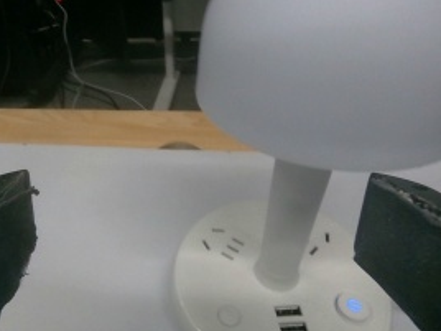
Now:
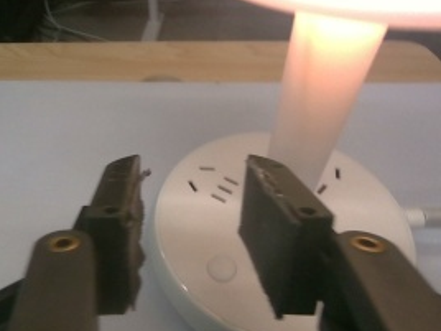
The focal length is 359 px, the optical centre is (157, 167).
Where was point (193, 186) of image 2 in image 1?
[206, 245]
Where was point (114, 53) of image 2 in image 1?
[138, 121]
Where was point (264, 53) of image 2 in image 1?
hidden
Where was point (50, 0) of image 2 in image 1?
[74, 57]
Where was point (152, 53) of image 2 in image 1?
[171, 121]
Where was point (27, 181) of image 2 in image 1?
[65, 235]
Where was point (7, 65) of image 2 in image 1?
[45, 129]
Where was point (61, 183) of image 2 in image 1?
[94, 238]
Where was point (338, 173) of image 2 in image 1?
[327, 237]
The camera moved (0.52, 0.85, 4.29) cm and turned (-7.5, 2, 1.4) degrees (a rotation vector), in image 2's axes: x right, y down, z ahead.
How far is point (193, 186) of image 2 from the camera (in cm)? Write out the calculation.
Match in image 1: (206, 245)
Lens distortion: small
With the camera's turn undone = (206, 245) rotated by (7.5, -2, -1.4) degrees = (194, 196)
Parallax in y = 196 - 186 = 10 px
Pixels from centre = 196 - 167 = 29 px
Depth = (focal length · move down - pixels from centre · move ahead) / parallax = (359 · 0.85 - 29 · 4.29) / 10 = (305.15 - 124.41) / 10 = 180.74 / 10 = 18.1 cm
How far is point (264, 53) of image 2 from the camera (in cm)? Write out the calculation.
Match in image 1: hidden, so can't triangulate
Depth by eye ≈ 35.1 cm
